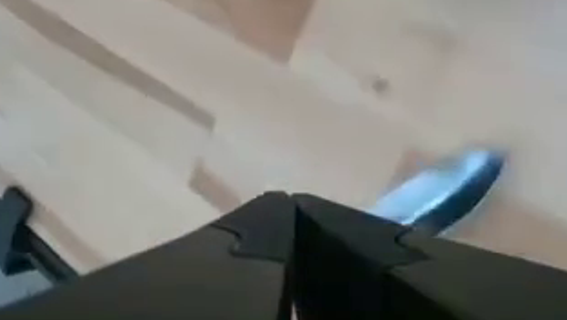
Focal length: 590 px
The distance from the camera to point column 498, row 186 is 10.2 inches.
distance from point column 360, row 262 to point column 498, row 186 is roughly 8.0 inches
In this image, the depth of point column 360, row 262 is roughly 2.8 inches.
Point column 455, row 188 appears at a camera distance of 10.1 inches.
Between point column 504, row 26 and point column 29, row 193, the one closer to the camera is point column 504, row 26.
Relative to the camera, point column 20, row 30 sits at a depth of 15.8 inches.
Point column 142, row 180 is at a depth of 13.9 inches.
The Euclidean distance from point column 504, row 26 to point column 455, row 188 measures 2.8 inches.
